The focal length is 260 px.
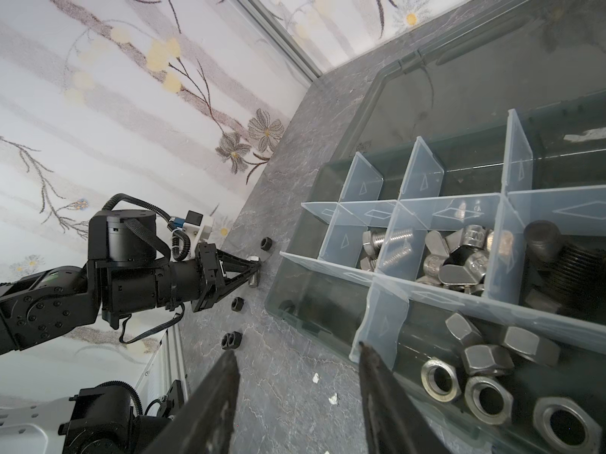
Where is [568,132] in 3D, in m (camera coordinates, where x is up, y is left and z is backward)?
(0.060, -0.180, -0.176)

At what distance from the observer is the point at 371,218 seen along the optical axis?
10.90 inches

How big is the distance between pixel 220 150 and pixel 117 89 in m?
0.24

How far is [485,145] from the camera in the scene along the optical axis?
0.21m

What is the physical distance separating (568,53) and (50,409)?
670mm

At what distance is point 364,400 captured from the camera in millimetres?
89

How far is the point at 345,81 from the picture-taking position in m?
0.54

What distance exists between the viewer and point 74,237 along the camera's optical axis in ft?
1.80

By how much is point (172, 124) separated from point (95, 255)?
0.41 meters

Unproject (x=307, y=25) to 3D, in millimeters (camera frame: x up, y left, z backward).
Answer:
(450, -11, -596)

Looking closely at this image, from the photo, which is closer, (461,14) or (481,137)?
(481,137)

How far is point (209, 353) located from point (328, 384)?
0.29 m

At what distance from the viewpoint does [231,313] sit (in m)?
0.47

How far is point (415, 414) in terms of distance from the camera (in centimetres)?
6.7

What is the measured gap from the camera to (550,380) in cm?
15.2

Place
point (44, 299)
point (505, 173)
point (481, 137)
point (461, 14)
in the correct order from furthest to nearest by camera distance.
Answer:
point (461, 14)
point (44, 299)
point (481, 137)
point (505, 173)

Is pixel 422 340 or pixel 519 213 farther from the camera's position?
pixel 422 340

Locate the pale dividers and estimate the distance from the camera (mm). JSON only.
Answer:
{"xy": [431, 173], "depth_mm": 243}

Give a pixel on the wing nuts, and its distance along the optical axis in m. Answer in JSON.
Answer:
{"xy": [460, 275], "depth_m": 0.190}
